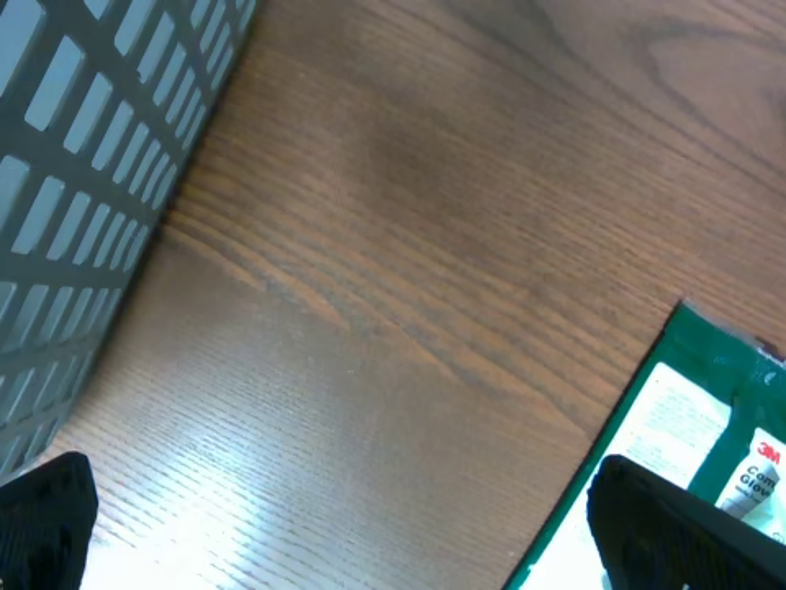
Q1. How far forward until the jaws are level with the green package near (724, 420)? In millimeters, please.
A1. 186 millimeters

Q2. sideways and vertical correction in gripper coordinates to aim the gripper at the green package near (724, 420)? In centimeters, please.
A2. 23.7 centimeters right and 13.8 centimeters down

